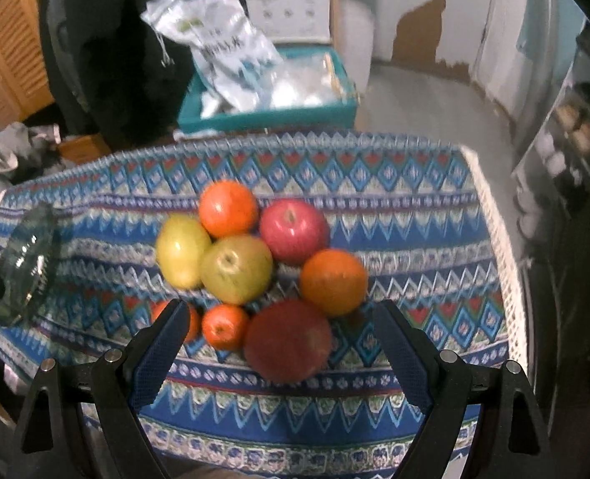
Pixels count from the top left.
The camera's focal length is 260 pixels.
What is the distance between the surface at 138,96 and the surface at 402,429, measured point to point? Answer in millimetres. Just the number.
843
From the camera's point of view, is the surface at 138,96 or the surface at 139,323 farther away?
surface at 138,96
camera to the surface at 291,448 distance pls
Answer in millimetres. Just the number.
168
